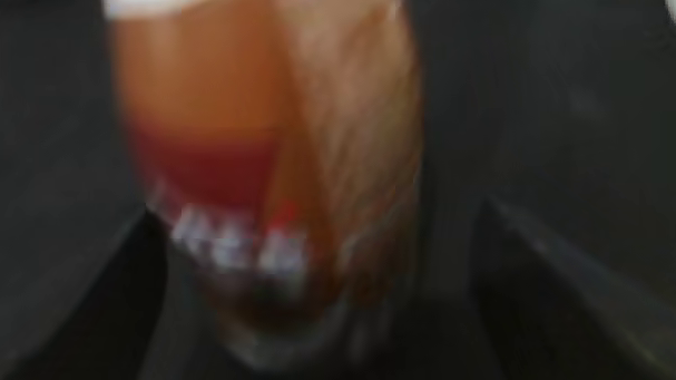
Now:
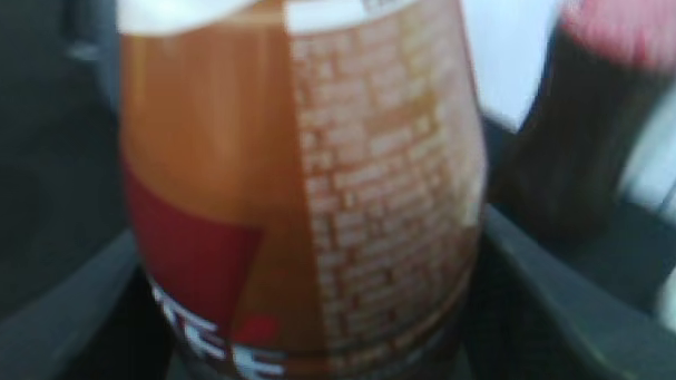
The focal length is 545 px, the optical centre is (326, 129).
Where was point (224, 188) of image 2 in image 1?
moved
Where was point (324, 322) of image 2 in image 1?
moved
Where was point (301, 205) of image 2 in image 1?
moved
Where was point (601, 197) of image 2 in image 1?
out of view
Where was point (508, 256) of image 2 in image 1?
on the gripper
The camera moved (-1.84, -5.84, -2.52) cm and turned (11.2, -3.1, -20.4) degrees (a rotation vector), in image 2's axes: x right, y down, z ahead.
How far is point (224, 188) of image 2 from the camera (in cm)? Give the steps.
Match in image 1: it moved, so can't triangulate
Depth ~ 6.6 cm
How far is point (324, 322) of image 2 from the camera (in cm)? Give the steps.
Match in image 1: it moved, so can't triangulate
Depth ~ 7.4 cm
